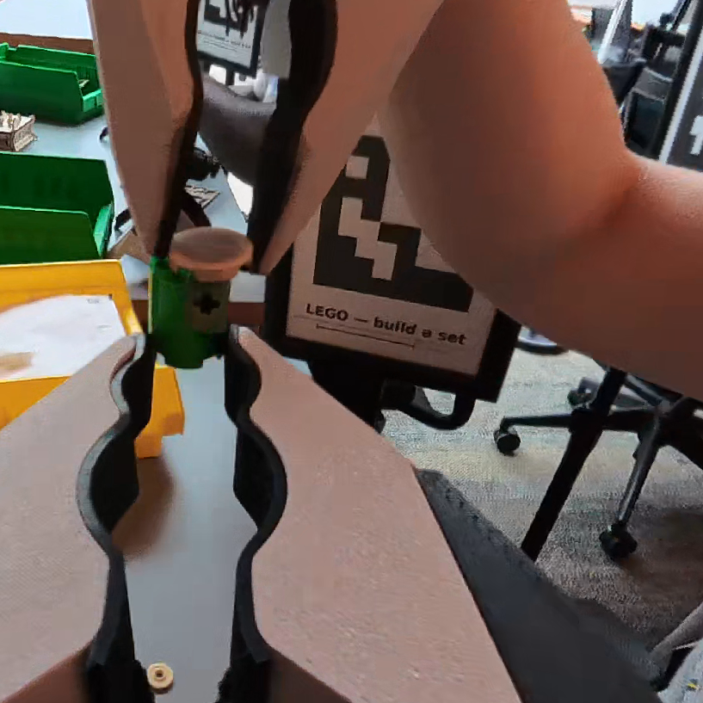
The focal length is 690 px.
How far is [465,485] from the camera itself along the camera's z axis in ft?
5.946

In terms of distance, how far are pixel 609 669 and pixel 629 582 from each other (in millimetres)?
1736

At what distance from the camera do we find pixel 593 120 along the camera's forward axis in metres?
0.336

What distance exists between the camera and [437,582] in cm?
8.1

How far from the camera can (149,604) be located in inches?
17.85

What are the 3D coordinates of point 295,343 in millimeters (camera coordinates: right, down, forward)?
(-68, -5, 757)

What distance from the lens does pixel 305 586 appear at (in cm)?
7.7

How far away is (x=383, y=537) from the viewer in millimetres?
86

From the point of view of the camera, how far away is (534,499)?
183.1 cm

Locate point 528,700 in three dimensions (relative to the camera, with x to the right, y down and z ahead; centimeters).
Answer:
(1.6, 3.4, 7.0)

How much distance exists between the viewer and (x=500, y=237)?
14.01 inches

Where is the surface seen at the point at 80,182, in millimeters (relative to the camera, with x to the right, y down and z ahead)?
(-370, -226, 897)

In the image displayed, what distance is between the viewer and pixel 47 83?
1355 millimetres
